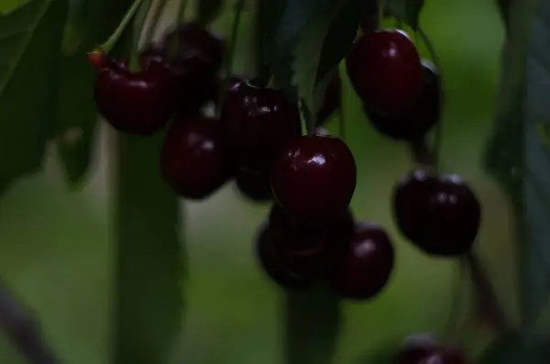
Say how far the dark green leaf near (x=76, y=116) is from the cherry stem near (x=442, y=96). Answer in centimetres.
10.3 centimetres.
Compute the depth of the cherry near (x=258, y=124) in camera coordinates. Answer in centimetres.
32.1 centimetres.
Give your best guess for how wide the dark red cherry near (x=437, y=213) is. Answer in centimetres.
2.2 centimetres.
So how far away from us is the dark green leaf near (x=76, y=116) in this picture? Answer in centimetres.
38.5 centimetres.
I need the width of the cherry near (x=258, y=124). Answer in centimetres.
2.1 centimetres.
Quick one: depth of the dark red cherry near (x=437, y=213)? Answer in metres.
0.368 metres.
